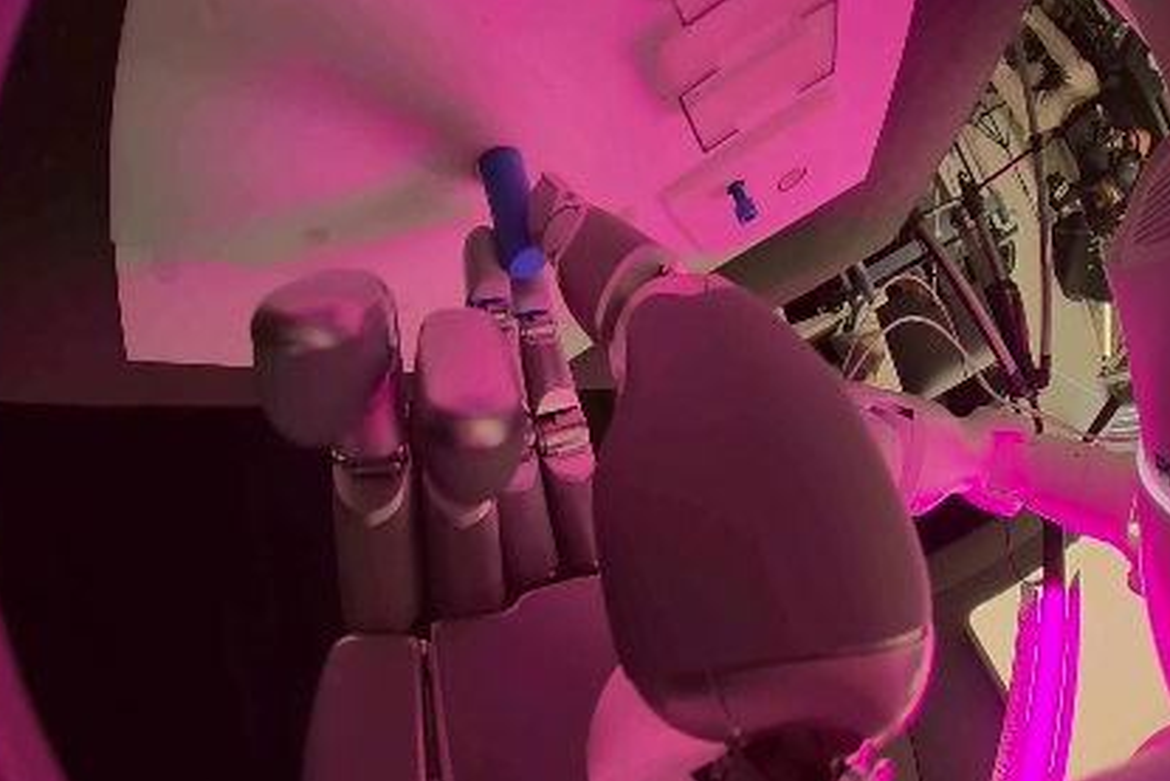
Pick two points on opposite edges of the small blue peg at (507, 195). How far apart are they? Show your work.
Actual size: about 4.5 cm
Edge pixels: (496, 147), (527, 279)
Size in the image = sqrt((527 - 496)^2 + (279 - 147)^2) = 136 px
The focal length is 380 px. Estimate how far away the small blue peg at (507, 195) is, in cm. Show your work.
Depth = focal length * actual size / size in the image = 380 * 4.5 / 136 = 12.6 cm
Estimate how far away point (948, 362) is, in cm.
118.8
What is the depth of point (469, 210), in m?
0.159
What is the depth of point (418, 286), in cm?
18.8
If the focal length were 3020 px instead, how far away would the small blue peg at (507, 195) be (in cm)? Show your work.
Depth = focal length * actual size / size in the image = 3020 * 4.5 / 136 = 99.9 cm
